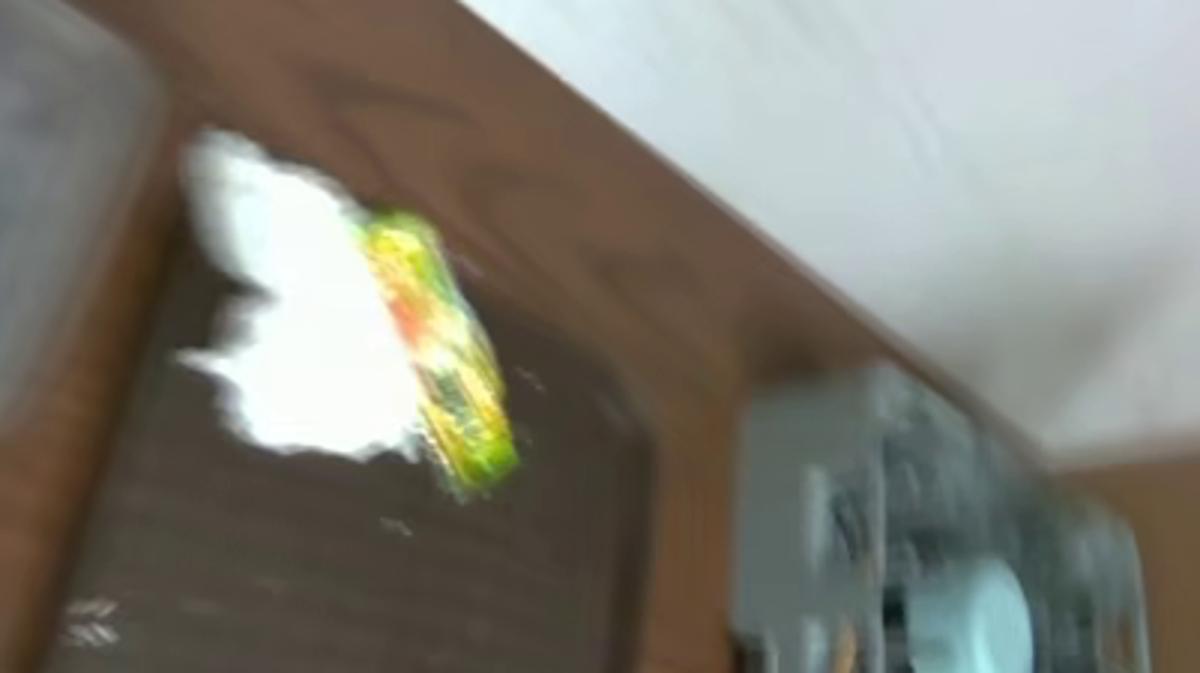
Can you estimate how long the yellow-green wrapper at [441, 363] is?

My estimate is 142 mm.

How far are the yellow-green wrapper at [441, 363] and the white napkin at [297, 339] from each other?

75 mm or so.

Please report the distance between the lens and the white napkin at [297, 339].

Roughly 429 mm from the viewpoint.

